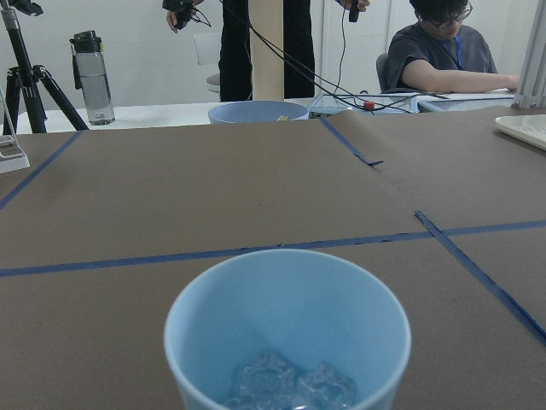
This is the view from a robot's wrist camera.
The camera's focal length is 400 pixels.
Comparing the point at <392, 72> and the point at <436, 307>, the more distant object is the point at <392, 72>.
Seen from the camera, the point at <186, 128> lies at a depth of 64.9 cm.
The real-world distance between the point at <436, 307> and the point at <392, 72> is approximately 144.9 cm.
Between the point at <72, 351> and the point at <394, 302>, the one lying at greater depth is the point at <72, 351>.
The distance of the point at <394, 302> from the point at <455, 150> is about 44.5 cm.
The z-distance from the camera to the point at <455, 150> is 52.9 cm.
